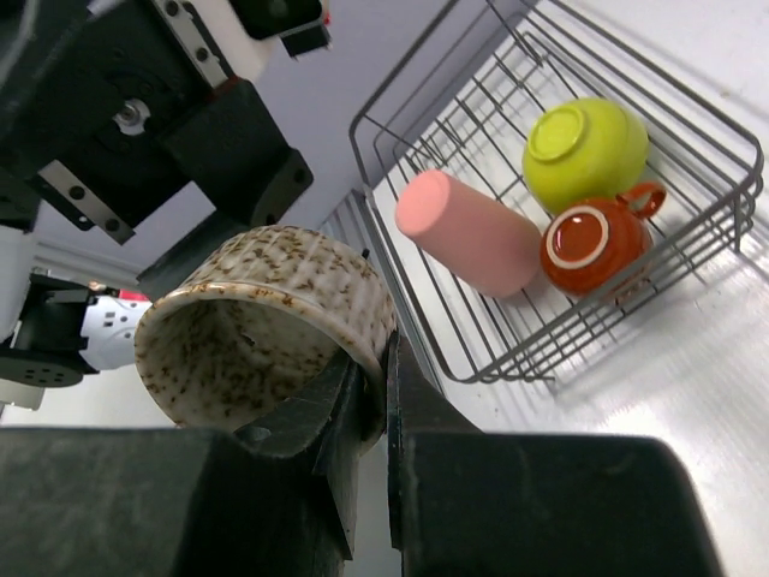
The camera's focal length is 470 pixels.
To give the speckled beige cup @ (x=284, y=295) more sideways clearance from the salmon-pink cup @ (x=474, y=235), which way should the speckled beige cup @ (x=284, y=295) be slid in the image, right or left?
left
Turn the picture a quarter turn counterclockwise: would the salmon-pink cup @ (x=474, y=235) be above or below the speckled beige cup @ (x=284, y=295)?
above
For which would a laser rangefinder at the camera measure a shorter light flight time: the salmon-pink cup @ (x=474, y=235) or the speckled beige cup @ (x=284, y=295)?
the speckled beige cup
